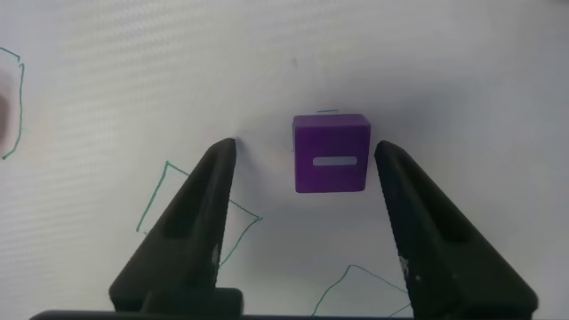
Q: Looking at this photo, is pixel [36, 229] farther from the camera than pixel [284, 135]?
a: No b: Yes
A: b
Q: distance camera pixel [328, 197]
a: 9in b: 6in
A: b
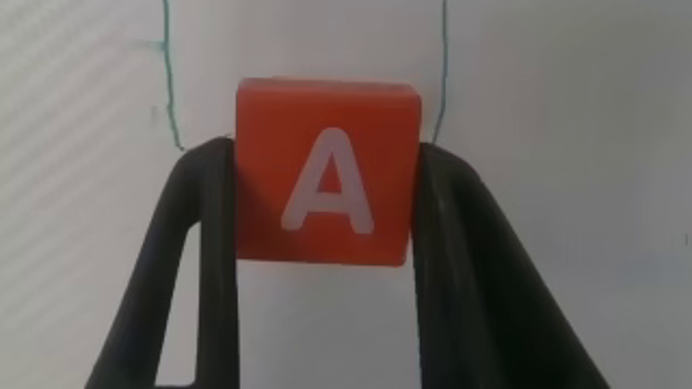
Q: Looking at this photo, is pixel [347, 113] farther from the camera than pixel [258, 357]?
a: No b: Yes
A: a
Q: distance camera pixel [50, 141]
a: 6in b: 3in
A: a
